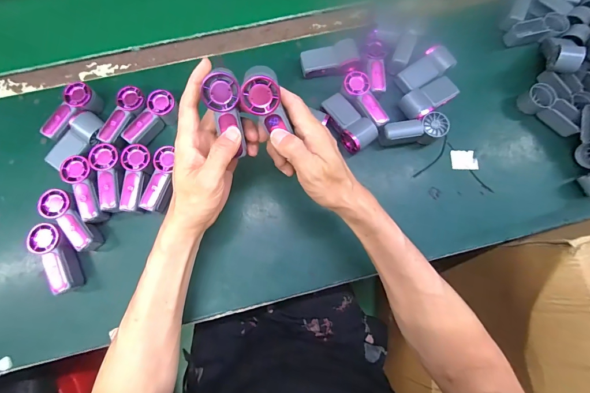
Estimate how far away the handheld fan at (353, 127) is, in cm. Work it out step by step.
Edges: (333, 94), (366, 146)
Physical size ~ 9.5 cm
Size in the image = sqrt((366 - 333)**2 + (146 - 94)**2) = 62 px
Focal length ~ 320 px
Distance = focal length * physical size / size in the image = 320 * 9.5 / 62 = 49.0 cm
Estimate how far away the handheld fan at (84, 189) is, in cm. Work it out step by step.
Edges: (68, 157), (100, 222)
Physical size ~ 10.1 cm
Size in the image = sqrt((100 - 68)**2 + (222 - 157)**2) = 72 px
Distance = focal length * physical size / size in the image = 320 * 10.1 / 72 = 44.9 cm
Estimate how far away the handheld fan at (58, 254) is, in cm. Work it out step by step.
Edges: (38, 223), (74, 288)
Physical size ~ 9.9 cm
Size in the image = sqrt((74 - 38)**2 + (288 - 223)**2) = 74 px
Distance = focal length * physical size / size in the image = 320 * 9.9 / 74 = 42.8 cm
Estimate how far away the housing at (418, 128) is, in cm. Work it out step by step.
Edges: (379, 141), (449, 122)
Physical size ~ 10.9 cm
Size in the image = sqrt((449 - 379)**2 + (141 - 122)**2) = 73 px
Distance = focal length * physical size / size in the image = 320 * 10.9 / 73 = 47.8 cm
